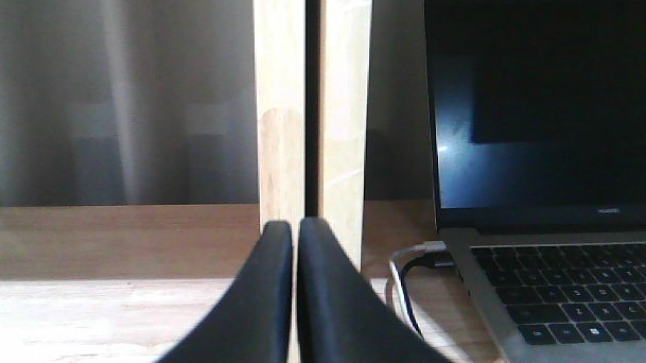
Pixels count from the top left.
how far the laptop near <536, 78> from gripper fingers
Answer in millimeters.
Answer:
400
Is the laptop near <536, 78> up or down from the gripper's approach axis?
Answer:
down
